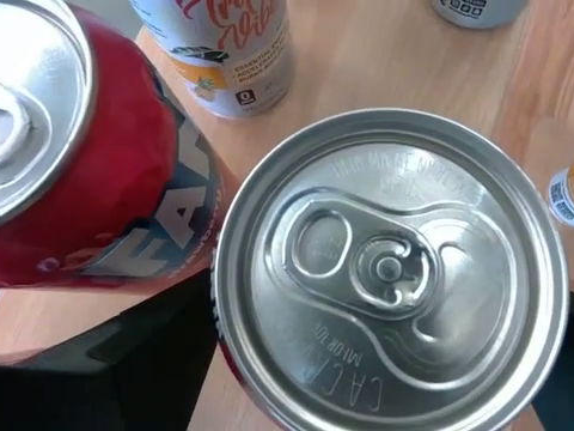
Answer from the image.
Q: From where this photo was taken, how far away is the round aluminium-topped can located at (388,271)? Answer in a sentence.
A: Along the camera's viewing axis, the round aluminium-topped can located at (388,271) is 7.2 cm out.
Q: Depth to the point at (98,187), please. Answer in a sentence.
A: The camera is separated from the point at (98,187) by 7.6 cm.
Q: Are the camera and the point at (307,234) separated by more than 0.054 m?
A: Yes
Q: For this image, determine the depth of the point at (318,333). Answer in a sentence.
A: The depth of the point at (318,333) is 7.1 cm.
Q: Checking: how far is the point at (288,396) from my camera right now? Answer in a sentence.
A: Relative to the camera, the point at (288,396) sits at a depth of 6.8 cm.
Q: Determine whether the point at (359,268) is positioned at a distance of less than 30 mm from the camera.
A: No
